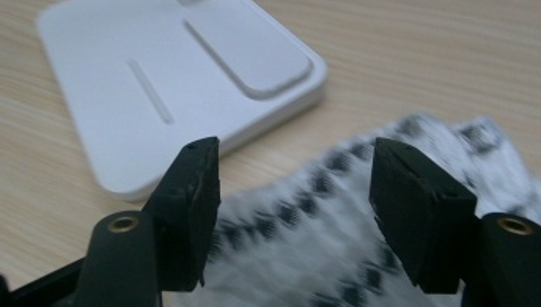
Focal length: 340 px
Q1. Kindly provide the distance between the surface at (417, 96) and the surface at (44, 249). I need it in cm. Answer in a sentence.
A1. The distance is about 19.4 cm.

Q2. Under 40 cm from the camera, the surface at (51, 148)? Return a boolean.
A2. True

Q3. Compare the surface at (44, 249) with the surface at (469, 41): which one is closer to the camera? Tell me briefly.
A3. The surface at (44, 249), it seems.

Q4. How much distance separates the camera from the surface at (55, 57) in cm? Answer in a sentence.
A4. The camera is 19.4 cm from the surface at (55, 57).

